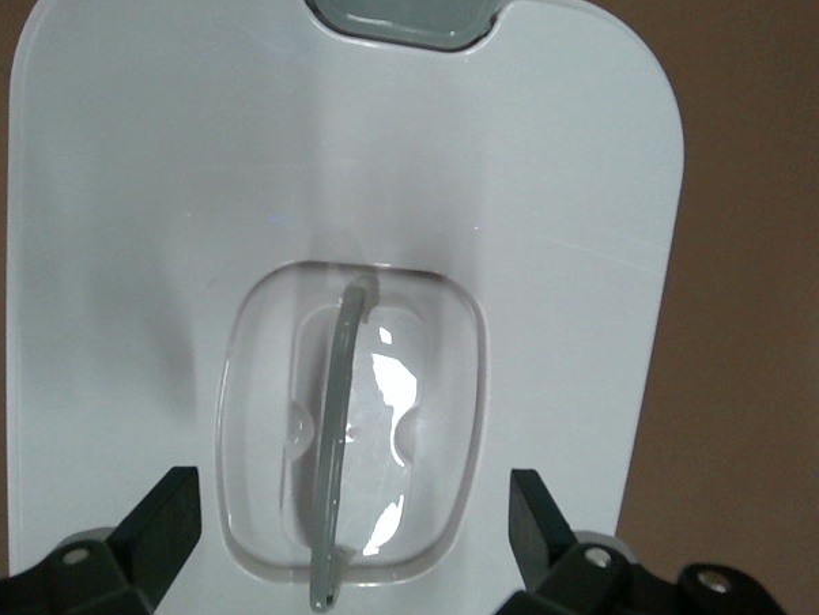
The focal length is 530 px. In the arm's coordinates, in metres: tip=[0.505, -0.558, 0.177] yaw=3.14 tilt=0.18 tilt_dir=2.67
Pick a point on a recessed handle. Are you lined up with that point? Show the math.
Recessed handle: at (336, 442)
Going straight down, the gripper lands at: (346, 455)
Error right in the image ~ -0.003 m
Error up in the image ~ 0.006 m
Image right, in the arm's axes = (cos(yaw), sin(yaw)) = (cos(3.14), sin(3.14)) = (-1.000, 0.002)
Image up, in the arm's axes = (-sin(yaw), cos(yaw)) = (-0.002, -1.000)
Move = error right * image right + error up * image up = -0.003 * (-1.000, 0.002) + 0.006 * (-0.002, -1.000) = (0.003, -0.006) m
New position = tip + move = (0.505, -0.558) + (0.003, -0.006) = (0.508, -0.564) m
Distance to move = sqrt(0.003**2 + (-0.006)**2) = 0.007 m
Lined up (within 0.02 m)? 0.007 < 0.02, so yes
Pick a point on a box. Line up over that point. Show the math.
Box: at (153, 238)
Going straight down, the gripper lands at: (346, 455)
Error right in the image ~ -0.060 m
Error up in the image ~ 0.081 m
Image right, in the arm's axes = (cos(yaw), sin(yaw)) = (cos(3.14), sin(3.14)) = (-1.000, 0.002)
Image up, in the arm's axes = (-sin(yaw), cos(yaw)) = (-0.002, -1.000)
Move = error right * image right + error up * image up = -0.060 * (-1.000, 0.002) + 0.081 * (-0.002, -1.000) = (0.060, -0.081) m
New position = tip + move = (0.505, -0.558) + (0.060, -0.081) = (0.565, -0.639) m
Distance to move = sqrt(0.060**2 + (-0.081)**2) = 0.101 m
Lined up before the move (within 0.02 m)? 0.101 >= 0.02, so no
